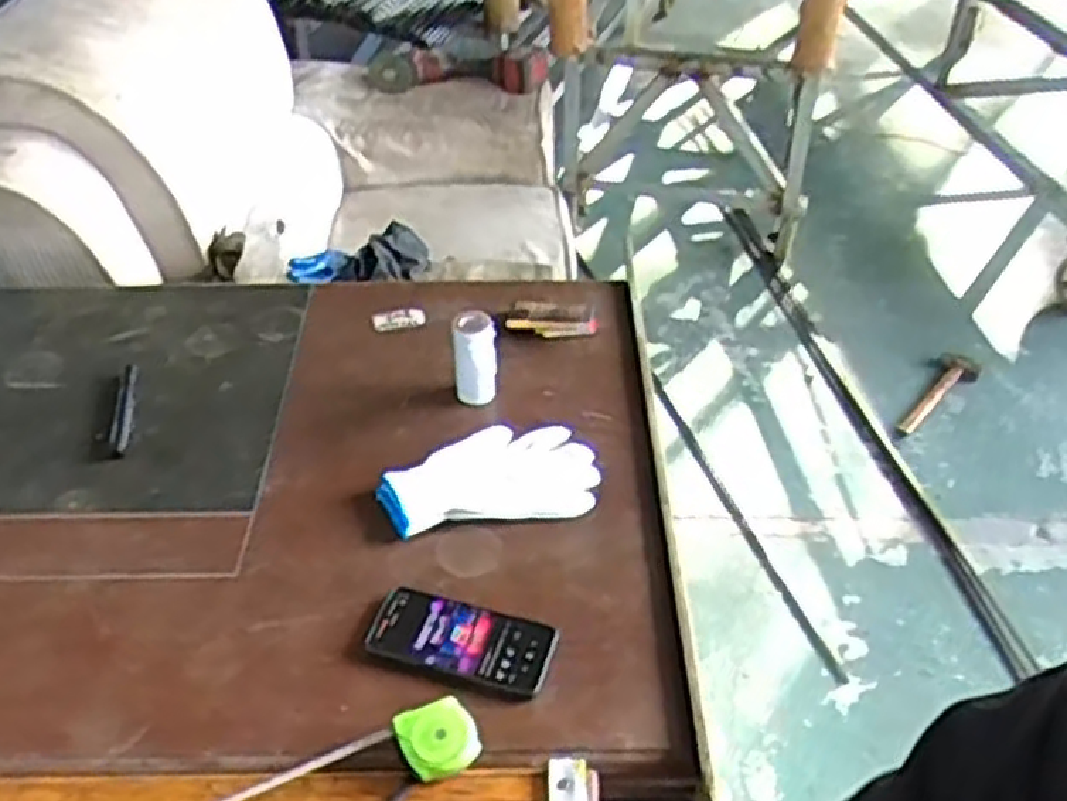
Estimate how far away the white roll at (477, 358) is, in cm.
111.9
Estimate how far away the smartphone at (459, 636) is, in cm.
89.2
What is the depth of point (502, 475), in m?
1.01
